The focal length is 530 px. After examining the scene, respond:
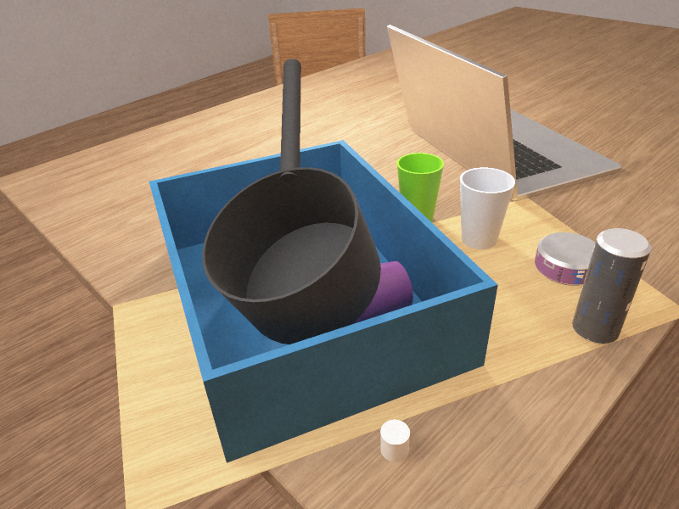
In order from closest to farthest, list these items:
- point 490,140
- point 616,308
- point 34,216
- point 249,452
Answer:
point 249,452 → point 616,308 → point 490,140 → point 34,216

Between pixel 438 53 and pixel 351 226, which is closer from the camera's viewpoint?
pixel 351 226

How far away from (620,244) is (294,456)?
1.321 ft

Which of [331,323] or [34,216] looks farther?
[34,216]

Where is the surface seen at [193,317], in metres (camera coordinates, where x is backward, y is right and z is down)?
(-0.516, -0.142, 0.062)

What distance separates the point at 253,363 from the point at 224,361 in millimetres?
174

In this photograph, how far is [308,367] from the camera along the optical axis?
49.3 cm

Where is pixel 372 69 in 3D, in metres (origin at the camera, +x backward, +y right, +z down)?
(-1.512, 0.093, -0.526)

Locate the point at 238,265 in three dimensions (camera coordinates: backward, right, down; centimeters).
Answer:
(-61.5, -11.6, 1.2)

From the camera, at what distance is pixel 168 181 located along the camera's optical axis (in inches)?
29.69

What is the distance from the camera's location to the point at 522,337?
64.2 cm

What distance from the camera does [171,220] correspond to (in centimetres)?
78.8

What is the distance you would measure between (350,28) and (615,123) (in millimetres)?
1501

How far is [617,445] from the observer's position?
4.902 ft

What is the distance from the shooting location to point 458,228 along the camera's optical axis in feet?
2.749

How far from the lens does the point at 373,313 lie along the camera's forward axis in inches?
24.22

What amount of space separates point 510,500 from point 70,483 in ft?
4.594

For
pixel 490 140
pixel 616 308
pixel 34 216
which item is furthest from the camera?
pixel 34 216

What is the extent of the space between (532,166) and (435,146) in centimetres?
20.0

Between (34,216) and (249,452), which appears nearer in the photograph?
(249,452)

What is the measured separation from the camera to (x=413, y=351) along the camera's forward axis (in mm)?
543

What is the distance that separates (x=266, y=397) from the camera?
1.617ft

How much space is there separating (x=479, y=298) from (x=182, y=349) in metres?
0.359
